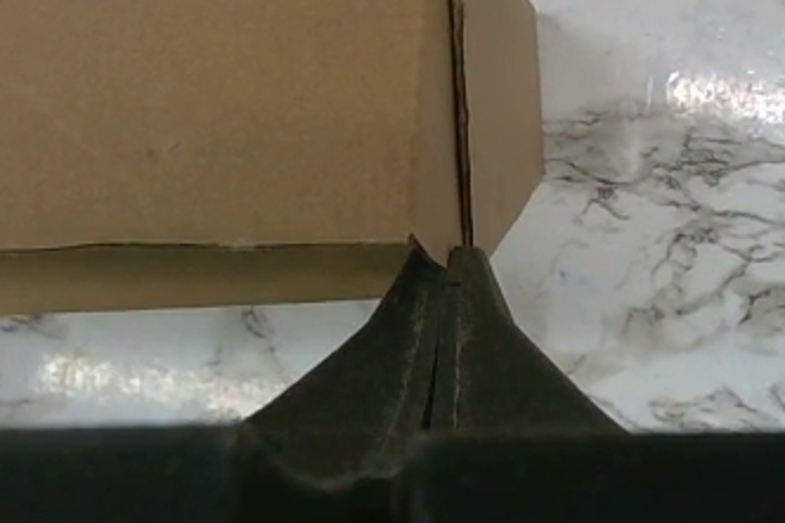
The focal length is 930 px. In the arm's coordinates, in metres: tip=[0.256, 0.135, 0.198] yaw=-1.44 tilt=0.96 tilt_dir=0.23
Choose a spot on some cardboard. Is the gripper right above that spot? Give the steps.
Cardboard: at (232, 119)
Where the gripper would land: (547, 245)
Error right in the picture ≈ -0.032 m
Error up in the picture ≈ 0.024 m
Picture right, in the arm's axes = (cos(yaw), sin(yaw)) = (cos(-1.44), sin(-1.44)) = (0.130, -0.991)
Picture up, in the arm's axes = (-sin(yaw), cos(yaw)) = (0.991, 0.130)
Move = error right · picture right + error up · picture up = -0.032 · (0.130, -0.991) + 0.024 · (0.991, 0.130) = (0.020, 0.035) m
Target = tip + move = (0.256, 0.135) + (0.020, 0.035) = (0.276, 0.170) m
Length of the move = √(0.020² + 0.035²) = 0.040 m
Lined up (within 0.02 m)? 0.040 ≥ 0.02, so no
